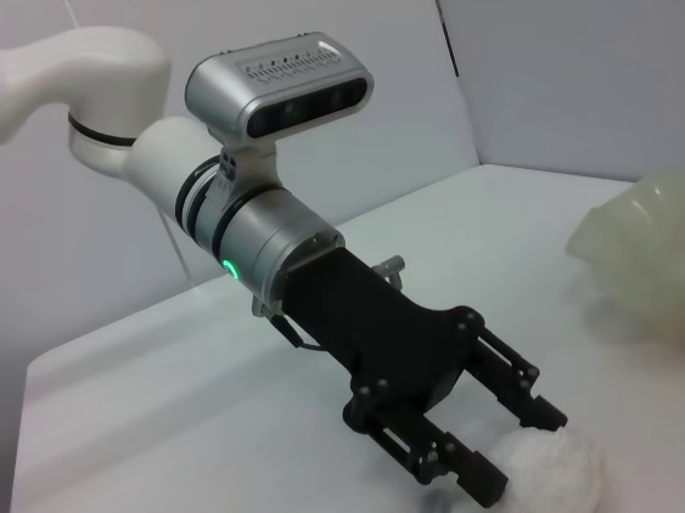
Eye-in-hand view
(1) How far from the camera would you say the ball located at column 555, row 479 is?
Solution: About 32.4 cm
(2) Okay, the surface at column 303, row 178 versus the surface at column 228, row 394: which one's closer to the camera?
Solution: The surface at column 228, row 394
(3) In this picture, how far from the camera is the surface at column 365, row 12?
Solution: About 87.1 cm
(4) Would the surface at column 388, row 184 be more than 200 cm from the camera in this shot?
Solution: No
(5) How far away from the viewer does the surface at column 164, row 300 sit?
Solution: About 85.8 cm
(6) Kindly provide the distance between the surface at column 498, row 71 and the ball located at column 555, row 479.
Solution: About 60.9 cm
(7) Which sits further from the lens, the surface at column 498, row 71 or the surface at column 585, row 334?
Solution: The surface at column 498, row 71
